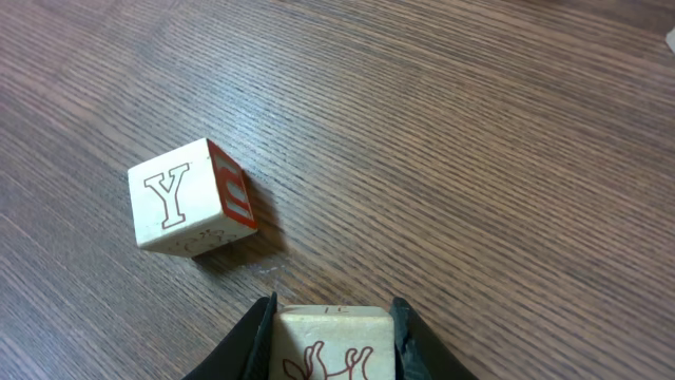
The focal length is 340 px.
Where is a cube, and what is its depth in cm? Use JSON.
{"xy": [193, 214], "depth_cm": 10.8}
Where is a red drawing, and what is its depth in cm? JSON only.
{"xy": [312, 363], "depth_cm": 7.9}
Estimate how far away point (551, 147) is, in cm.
12.6
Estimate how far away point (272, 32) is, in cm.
16.5
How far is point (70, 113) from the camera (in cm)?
17.1
